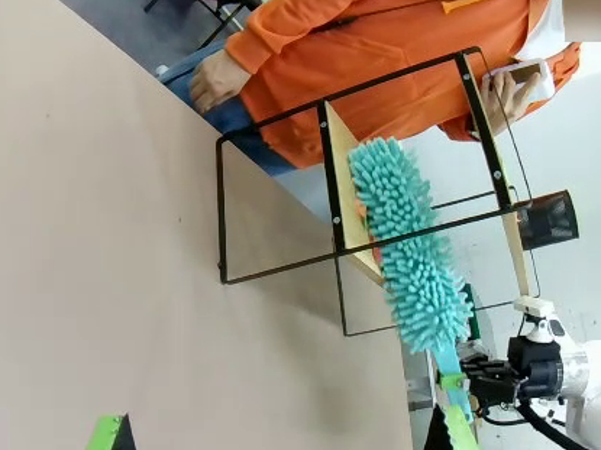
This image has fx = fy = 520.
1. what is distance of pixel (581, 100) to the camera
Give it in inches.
103.3 in
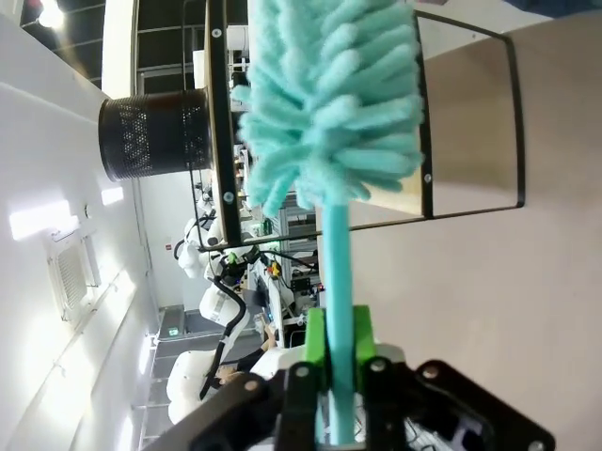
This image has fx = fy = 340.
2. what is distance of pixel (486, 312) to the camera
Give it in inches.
16.3 in
